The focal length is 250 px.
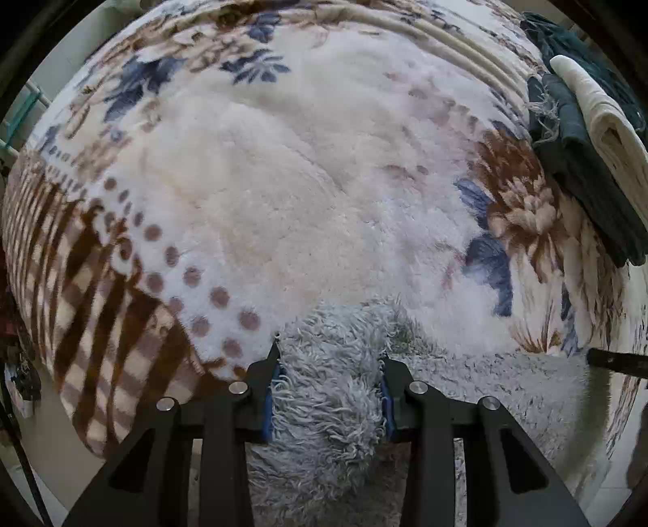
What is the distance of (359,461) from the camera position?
80 millimetres

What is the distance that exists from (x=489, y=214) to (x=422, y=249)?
0.08 metres

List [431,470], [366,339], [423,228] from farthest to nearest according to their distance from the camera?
[423,228], [366,339], [431,470]

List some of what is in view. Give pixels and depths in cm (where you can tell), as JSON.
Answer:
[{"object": "cream folded towel", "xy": [603, 118]}, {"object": "floral blanket", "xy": [283, 182], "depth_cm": 14.9}]

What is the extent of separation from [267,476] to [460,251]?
172mm

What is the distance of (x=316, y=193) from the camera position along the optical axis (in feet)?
0.50

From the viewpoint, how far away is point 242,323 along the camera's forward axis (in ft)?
0.42

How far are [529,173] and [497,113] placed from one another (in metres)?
0.09

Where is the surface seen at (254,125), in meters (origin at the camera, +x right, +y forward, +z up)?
(-0.056, 0.157, 0.112)

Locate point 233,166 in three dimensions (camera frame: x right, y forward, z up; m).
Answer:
(-0.065, 0.148, 0.073)

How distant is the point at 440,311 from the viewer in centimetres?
14.1

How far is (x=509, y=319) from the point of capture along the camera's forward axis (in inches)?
5.70

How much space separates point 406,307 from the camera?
5.50 inches

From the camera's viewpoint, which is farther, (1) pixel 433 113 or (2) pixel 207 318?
(1) pixel 433 113

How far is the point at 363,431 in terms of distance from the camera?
84 mm

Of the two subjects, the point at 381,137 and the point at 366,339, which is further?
the point at 381,137

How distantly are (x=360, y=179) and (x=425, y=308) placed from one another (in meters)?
0.09

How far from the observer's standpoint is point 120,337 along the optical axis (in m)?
0.11
